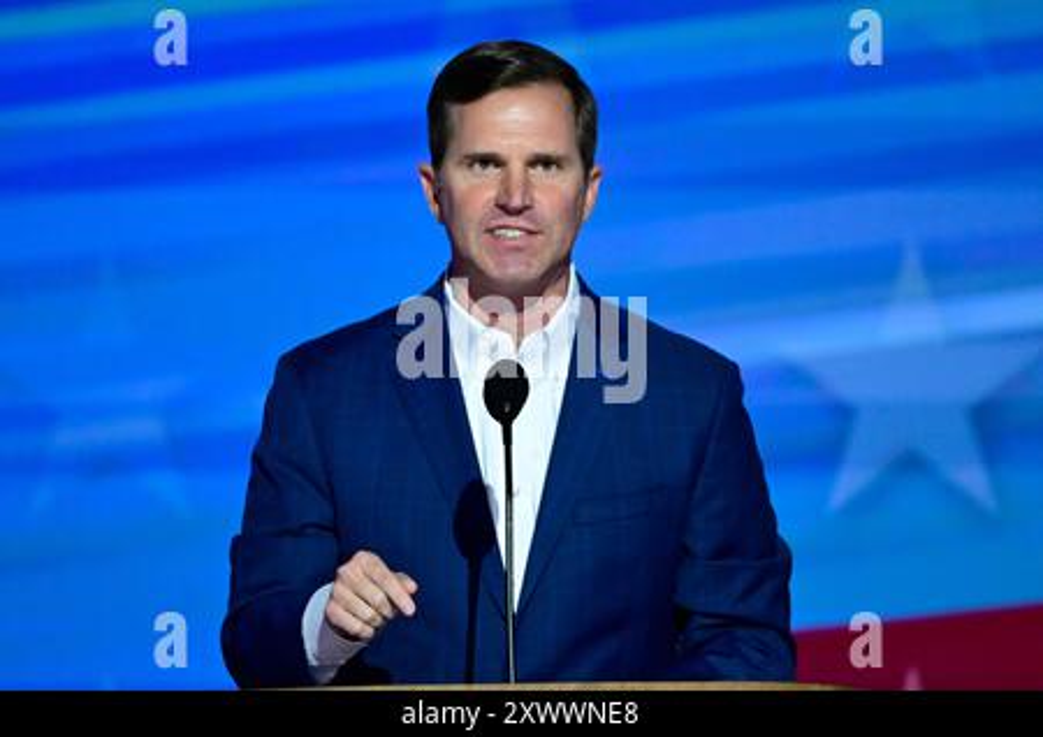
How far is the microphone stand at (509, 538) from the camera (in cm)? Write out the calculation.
Edge pixels: (508, 424), (511, 683)
Physical size ≈ 34.9 cm
Size in pixels = √((511 - 508)² + (683 - 424)²) = 259 px
Focal length ≈ 3780 px
Distance = focal length · physical size / size in pixels = 3780 · 34.9 / 259 = 509.4 cm
